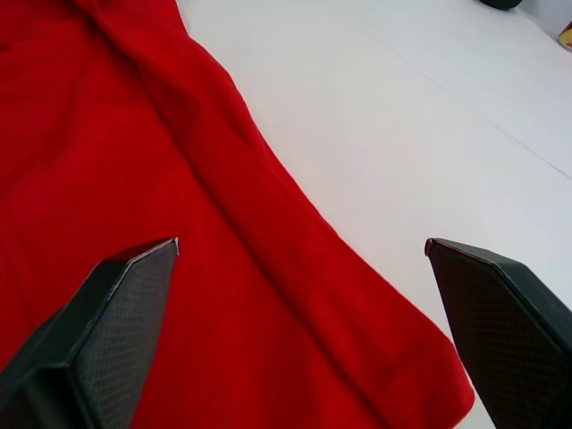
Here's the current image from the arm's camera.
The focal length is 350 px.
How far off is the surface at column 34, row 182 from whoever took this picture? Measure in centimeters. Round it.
Roughly 17 centimeters
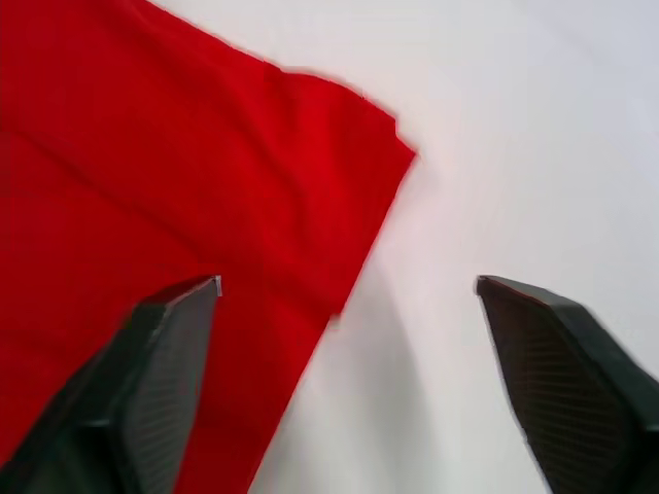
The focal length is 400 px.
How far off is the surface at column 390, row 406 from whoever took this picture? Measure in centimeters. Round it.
Roughly 13 centimeters
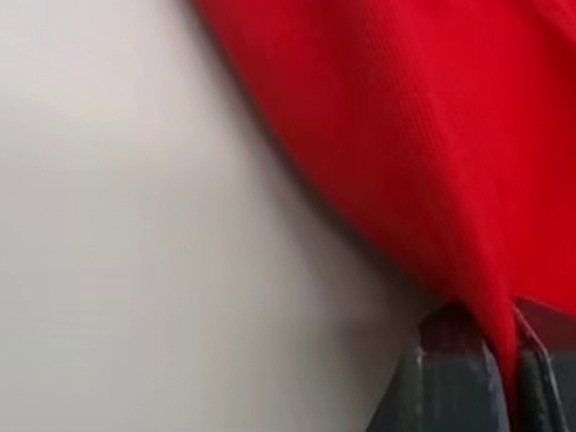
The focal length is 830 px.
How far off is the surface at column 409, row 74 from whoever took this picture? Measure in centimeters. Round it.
Roughly 10 centimeters
